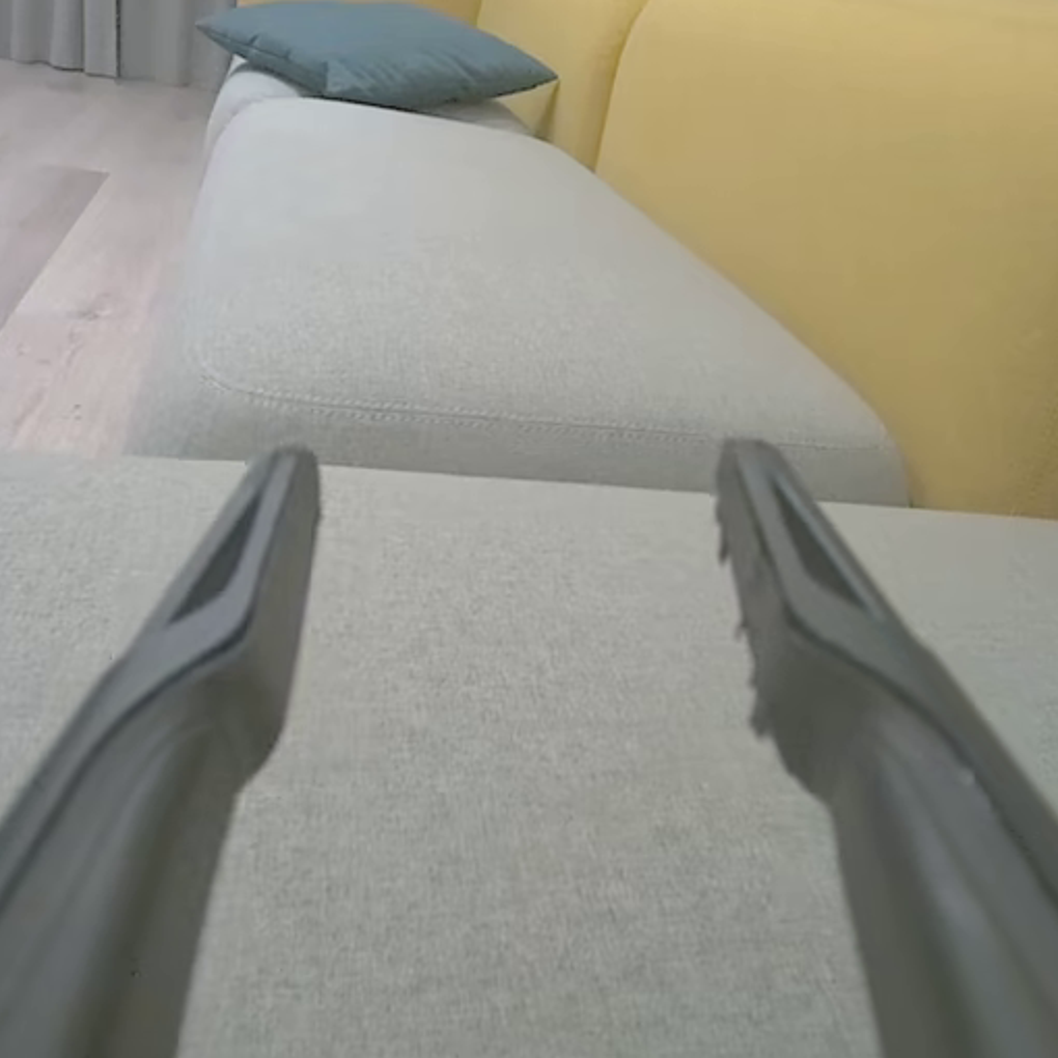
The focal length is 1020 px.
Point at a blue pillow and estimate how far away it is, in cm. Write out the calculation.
Position in the image: (357, 50)
Endpoints: (228, 49), (537, 60)
Apparent size = √((537 − 228)² + (60 − 49)²) = 309 px
True size ≈ 55.1 cm
Distance = focal length × true size ÷ apparent size = 1020 × 55.1 ÷ 309 = 181.9 cm
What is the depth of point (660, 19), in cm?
152.3
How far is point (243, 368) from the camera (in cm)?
65.6
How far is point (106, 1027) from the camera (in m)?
0.058
